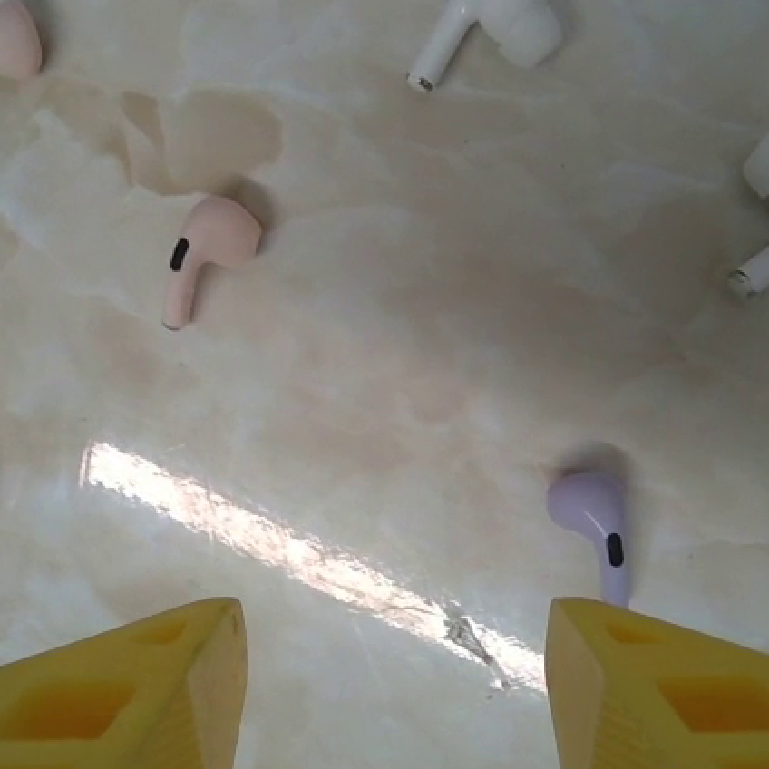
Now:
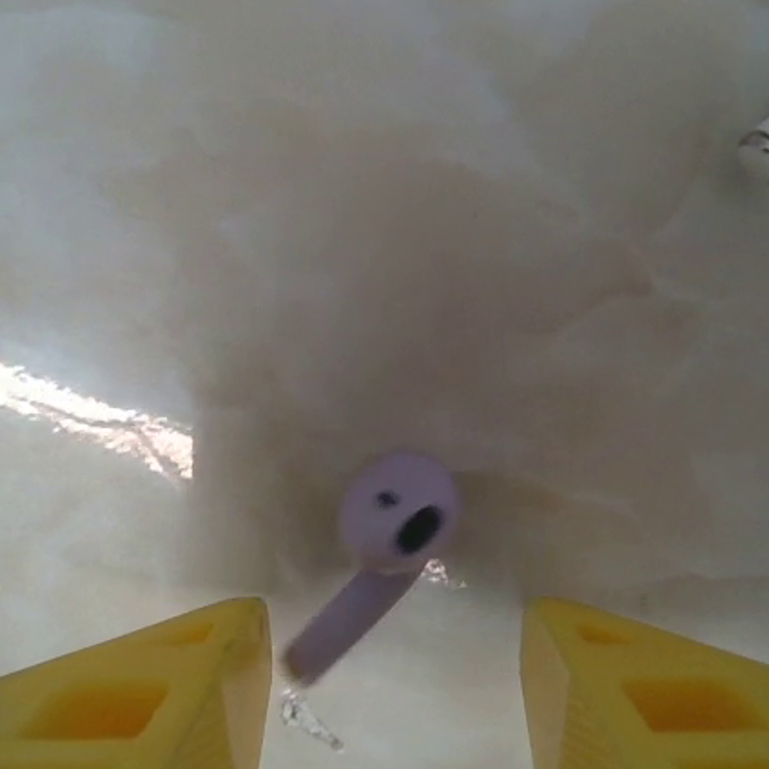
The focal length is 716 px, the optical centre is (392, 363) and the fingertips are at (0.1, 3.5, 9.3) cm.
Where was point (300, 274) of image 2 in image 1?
[483, 345]
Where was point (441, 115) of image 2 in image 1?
[566, 262]
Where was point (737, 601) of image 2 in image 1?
[754, 560]
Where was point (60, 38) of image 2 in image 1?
[362, 221]
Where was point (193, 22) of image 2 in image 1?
[432, 214]
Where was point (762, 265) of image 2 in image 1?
[750, 344]
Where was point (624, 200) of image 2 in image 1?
[667, 307]
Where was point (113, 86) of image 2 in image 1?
[387, 245]
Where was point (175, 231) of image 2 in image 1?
[413, 321]
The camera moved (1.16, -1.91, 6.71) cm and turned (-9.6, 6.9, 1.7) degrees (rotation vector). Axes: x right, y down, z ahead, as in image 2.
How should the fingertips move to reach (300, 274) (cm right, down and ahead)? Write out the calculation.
In image 1: (483, 345)
Lens distortion: small
With the camera's turn undone = (483, 345) rotated by (9.6, -6.9, -1.7) degrees = (395, 222)
Parallax in x = 395 - 300 = 95 px
Pixels from centre = 395 - 392 = 3 px
Depth = (focal length * move right - pixels from centre * move ahead) / parallax = (716 * 1.16 - 3 * 6.71) / 95 = (830.56 - 20.13) / 95 = 810.43 / 95 = 8.5 cm
Right of the camera = (x - centre x) * depth / focal length = (300 - 392) * 8.5 / 716 = -1.1 cm
Down from the camera = (y - centre y) * depth / focal length = (274 - 363) * 8.5 / 716 = -1.1 cm
From the fingertips = (right, down, depth) - fingertips = (-1.1, -1.1, 8.5) - (0.1, 3.5, 9.3) = (-1.2, -4.6, -0.8) cm
Between the fingers? no
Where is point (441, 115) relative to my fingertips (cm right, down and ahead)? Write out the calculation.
In image 1: (566, 262)
Lens distortion: small
With the camera's turn undone = (566, 262) rotated by (9.6, -6.9, -1.7) degrees = (477, 135)
Parallax in x = 477 - 441 = 36 px
Pixels from centre = 477 - 392 = 85 px
Depth = (focal length * move right - pixels from centre * move ahead) / parallax = (716 * 1.16 - 85 * 6.71) / 36 = (830.56 - 570.35) / 36 = 260.21 / 36 = 7.2 cm
Right of the camera = (x - centre x) * depth / focal length = (441 - 392) * 7.2 / 716 = 0.5 cm
Down from the camera = (y - centre y) * depth / focal length = (115 - 363) * 7.2 / 716 = -2.5 cm
From the fingertips = (right, down, depth) - fingertips = (0.5, -2.5, 7.2) - (0.1, 3.5, 9.3) = (0.4, -6.0, -2.1) cm
Between the fingers? no
